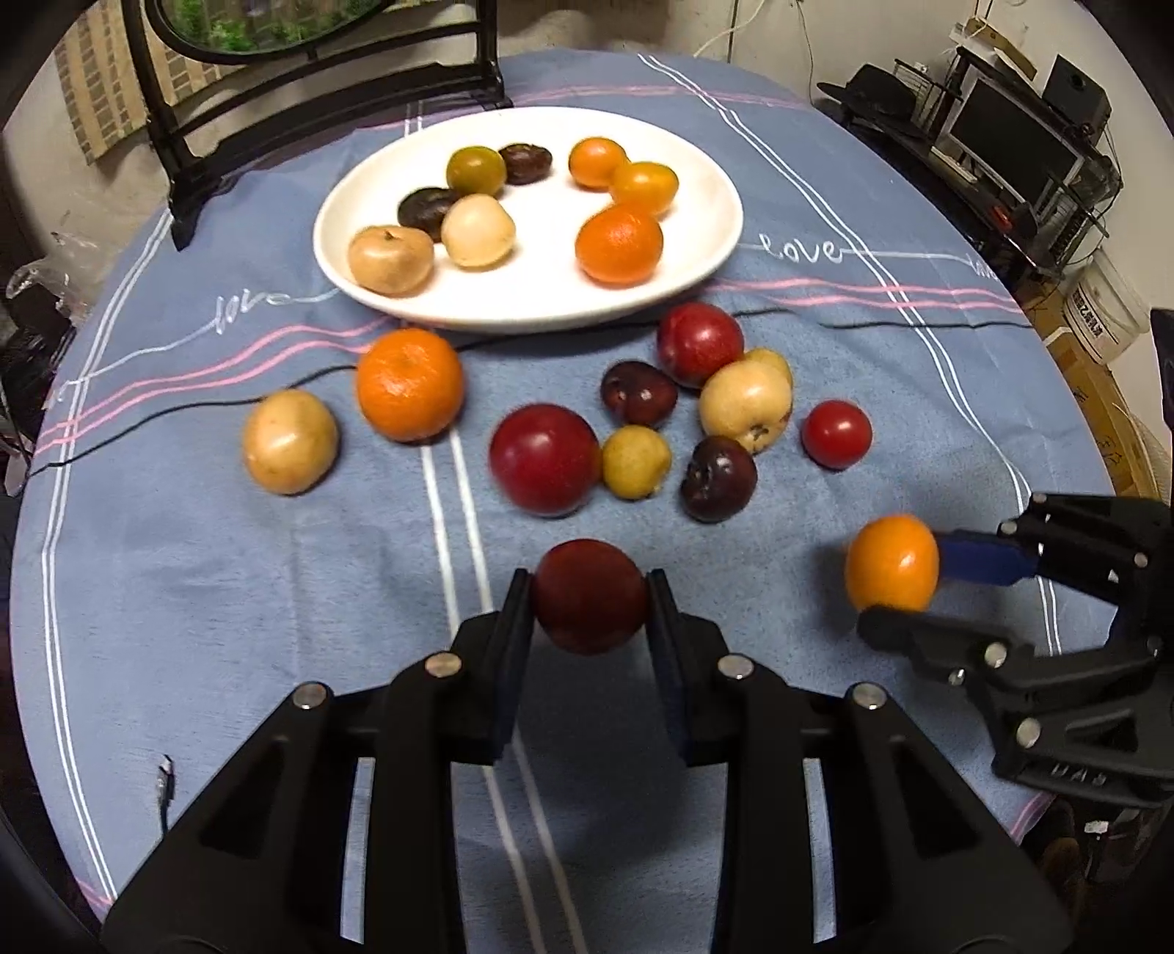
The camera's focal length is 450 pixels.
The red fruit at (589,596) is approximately 2.9 cm in width.
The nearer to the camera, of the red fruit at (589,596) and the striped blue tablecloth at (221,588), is the red fruit.
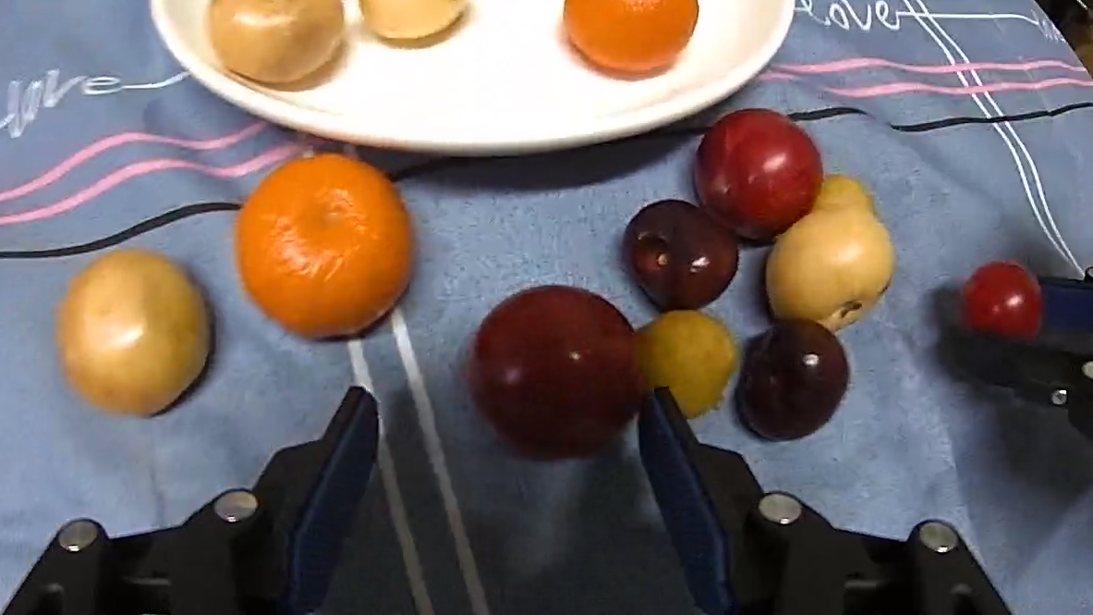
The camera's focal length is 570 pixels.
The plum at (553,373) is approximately 3.8 cm in width.
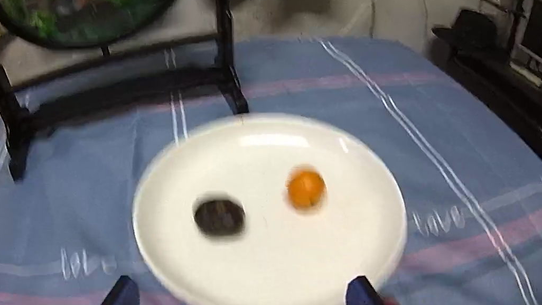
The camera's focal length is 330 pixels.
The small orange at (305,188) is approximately 3.8 cm in width.
